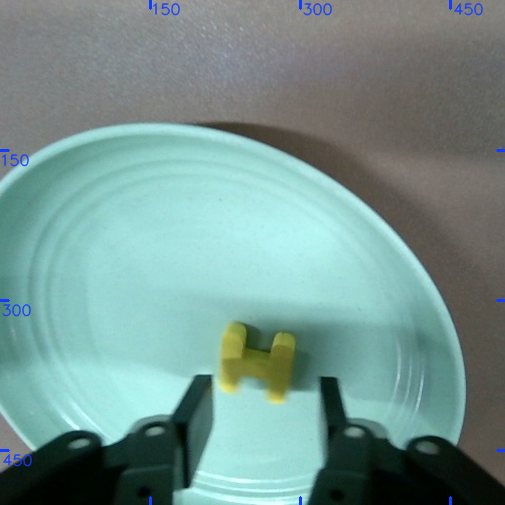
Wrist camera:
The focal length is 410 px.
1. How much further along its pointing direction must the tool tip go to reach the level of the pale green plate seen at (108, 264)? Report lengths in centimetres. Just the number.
1.1
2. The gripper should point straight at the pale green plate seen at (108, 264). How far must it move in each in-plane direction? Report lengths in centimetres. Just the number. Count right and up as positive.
-6.6, 5.8
